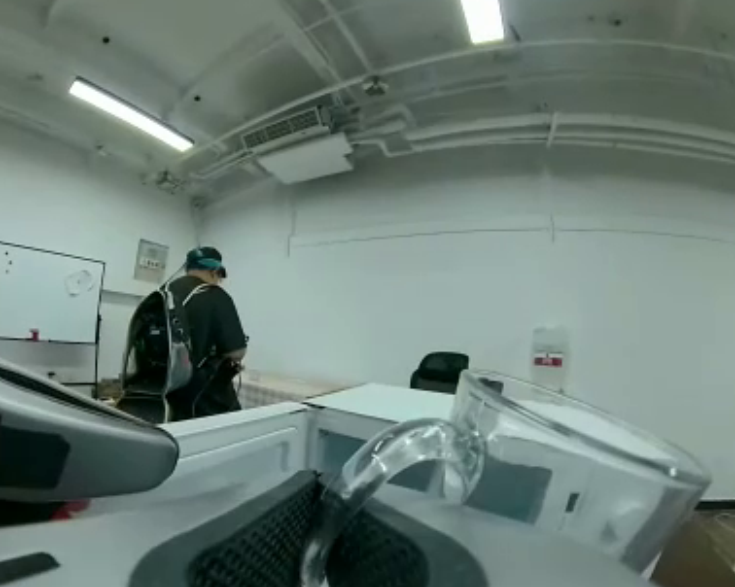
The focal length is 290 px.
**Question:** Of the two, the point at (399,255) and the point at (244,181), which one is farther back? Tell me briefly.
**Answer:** The point at (244,181) is deeper.

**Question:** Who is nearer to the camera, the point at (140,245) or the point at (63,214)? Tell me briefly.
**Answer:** The closer one is the point at (63,214).

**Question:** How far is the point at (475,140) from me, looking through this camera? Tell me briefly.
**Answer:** Its depth is about 2.17 m.

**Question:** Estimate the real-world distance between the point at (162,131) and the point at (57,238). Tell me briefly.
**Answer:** I'd say 1.72 m.

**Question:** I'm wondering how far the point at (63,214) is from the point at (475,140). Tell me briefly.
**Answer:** Estimated: 4.10 m.

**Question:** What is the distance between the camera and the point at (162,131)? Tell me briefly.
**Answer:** Estimated at 2.11 m.

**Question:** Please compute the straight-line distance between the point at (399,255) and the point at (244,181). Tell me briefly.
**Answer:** About 2.40 m, straight-line.

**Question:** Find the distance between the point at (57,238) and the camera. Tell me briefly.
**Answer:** The depth is 2.17 m.

